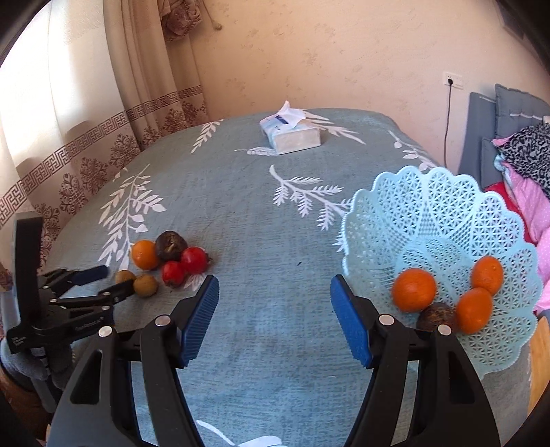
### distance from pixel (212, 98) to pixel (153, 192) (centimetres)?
94.5 centimeters

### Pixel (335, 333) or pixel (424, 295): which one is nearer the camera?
pixel (424, 295)

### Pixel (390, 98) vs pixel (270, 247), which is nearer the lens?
pixel (270, 247)

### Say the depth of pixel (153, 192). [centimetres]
36.8 centimeters

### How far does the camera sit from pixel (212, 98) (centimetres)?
102.8 centimeters

